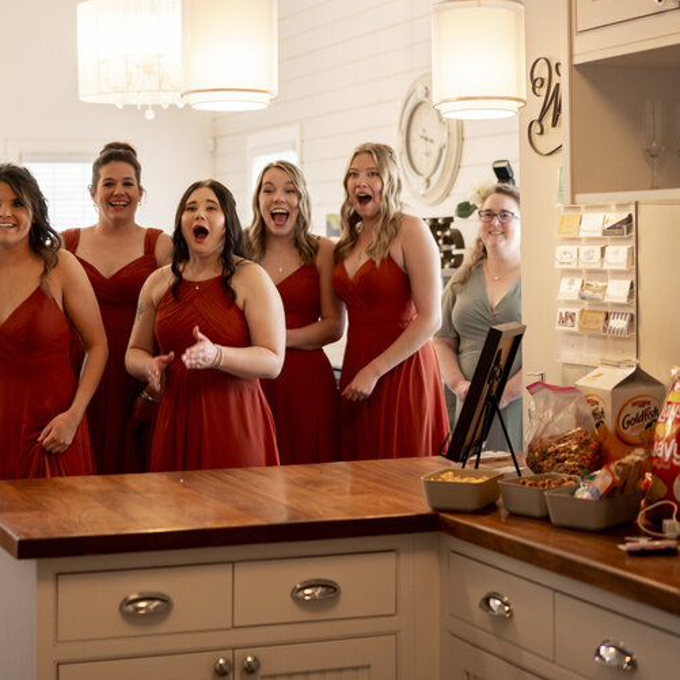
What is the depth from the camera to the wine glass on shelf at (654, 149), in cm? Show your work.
Edges: (653, 100), (653, 188)
Real size across the view ≈ 18.6 cm
Apparent size = 188 - 100 = 88 px
Focal length ≈ 1370 px
Distance from the camera = focal length * real size / apparent size = 1370 * 18.6 / 88 = 289.6 cm
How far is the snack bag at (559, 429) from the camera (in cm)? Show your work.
Edges: (564, 387), (564, 474)
Real size across the view ≈ 17.9 cm
Apparent size = 474 - 387 = 87 px
Distance from the camera = focal length * real size / apparent size = 1370 * 17.9 / 87 = 281.9 cm
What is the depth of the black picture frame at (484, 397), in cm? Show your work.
Edges: (519, 322), (516, 474)
Real size across the view ≈ 32.2 cm
Apparent size = sqrt((519 - 516)^2 + (474 - 322)^2) = 152 px
Distance from the camera = focal length * real size / apparent size = 1370 * 32.2 / 152 = 290.2 cm
